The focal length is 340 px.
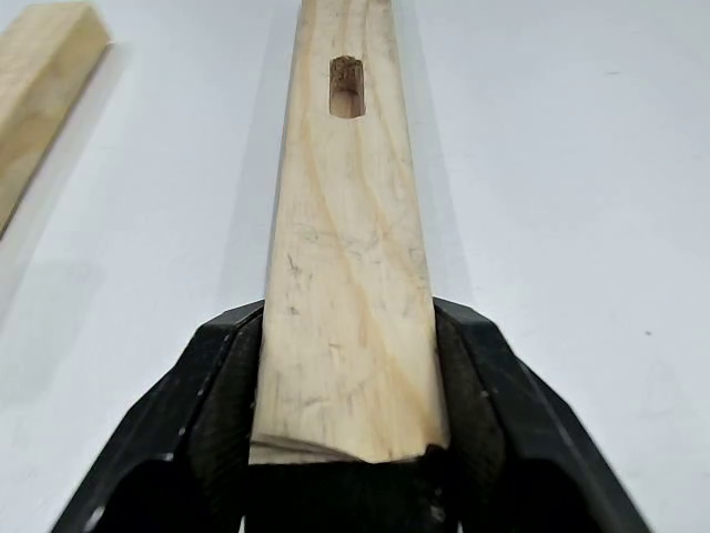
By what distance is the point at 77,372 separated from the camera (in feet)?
0.332

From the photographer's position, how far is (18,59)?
0.451ft

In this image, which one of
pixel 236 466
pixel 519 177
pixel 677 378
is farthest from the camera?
pixel 519 177

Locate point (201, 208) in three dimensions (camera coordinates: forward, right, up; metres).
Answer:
(0.127, -0.057, 0.030)

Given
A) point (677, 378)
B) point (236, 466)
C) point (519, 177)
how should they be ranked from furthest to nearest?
point (519, 177), point (677, 378), point (236, 466)

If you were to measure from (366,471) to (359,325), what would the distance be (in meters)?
0.029

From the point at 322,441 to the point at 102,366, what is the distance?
77mm

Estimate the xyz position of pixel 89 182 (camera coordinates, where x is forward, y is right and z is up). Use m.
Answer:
(0.137, -0.106, 0.043)

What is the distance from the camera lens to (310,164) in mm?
98

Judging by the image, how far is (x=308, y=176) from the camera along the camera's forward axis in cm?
9.6

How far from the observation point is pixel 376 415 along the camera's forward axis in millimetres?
69

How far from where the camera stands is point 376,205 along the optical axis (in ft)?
0.302

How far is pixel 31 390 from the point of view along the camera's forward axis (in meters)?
0.100

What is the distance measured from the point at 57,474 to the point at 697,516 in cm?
16.0

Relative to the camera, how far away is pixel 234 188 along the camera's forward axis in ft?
0.429

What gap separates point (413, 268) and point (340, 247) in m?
0.019

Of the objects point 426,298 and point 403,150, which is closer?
point 426,298

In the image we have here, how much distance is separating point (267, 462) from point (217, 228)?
8.6cm

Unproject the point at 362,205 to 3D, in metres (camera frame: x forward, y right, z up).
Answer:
(0.092, 0.003, 0.022)

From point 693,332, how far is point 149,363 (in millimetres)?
161

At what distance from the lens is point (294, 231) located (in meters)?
0.088

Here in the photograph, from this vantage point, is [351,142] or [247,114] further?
[247,114]

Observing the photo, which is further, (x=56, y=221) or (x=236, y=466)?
(x=56, y=221)
